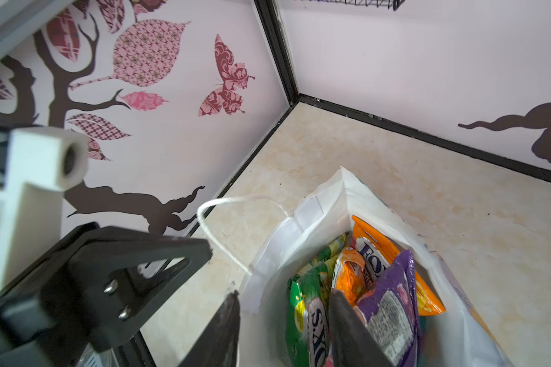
### In the image, should the large yellow snack packet at (375, 247) move up or down to reach the green packet at (307, 334)?
down

### Would carrying the large yellow snack packet at (375, 247) to the purple packet at (385, 308) move it farther from the camera or closer to the camera?
closer

### Would a 6.9 centimeters advance of the gripper push its fingertips past the spot where they're even with the orange packet at (347, 281)?
No

### The large yellow snack packet at (375, 247) doesn't move. Which direction in the frame, up or down, does the purple packet at (385, 308) have to travel to reach it?
up

